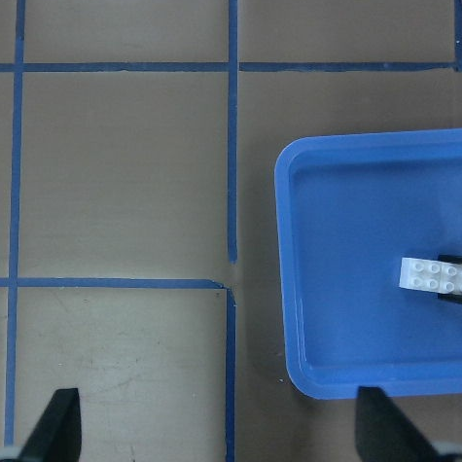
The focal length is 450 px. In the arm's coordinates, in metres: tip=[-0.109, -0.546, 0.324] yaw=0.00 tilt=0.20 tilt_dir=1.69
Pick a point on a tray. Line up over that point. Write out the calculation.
Tray: pixel (338, 239)
Going straight down, the gripper lands at: (207, 307)
Offset right in the picture ≈ 0.143 m
Offset up in the picture ≈ 0.071 m
Picture right, in the arm's axes = (cos(yaw), sin(yaw)) = (cos(0.00), sin(0.00)) = (1.000, 0.000)
Picture up, in the arm's axes = (-sin(yaw), cos(yaw)) = (0.000, 1.000)
Move = offset right * picture right + offset up * picture up = 0.143 * (1.000, 0.000) + 0.071 * (0.000, 1.000) = (0.143, 0.071) m
Target = tip + move = (-0.109, -0.546) + (0.143, 0.071) = (0.034, -0.475) m
Distance to move = sqrt(0.143^2 + 0.071^2) = 0.160 m
Lined up to begin with (within 0.02 m)? 0.160 >= 0.02, so no
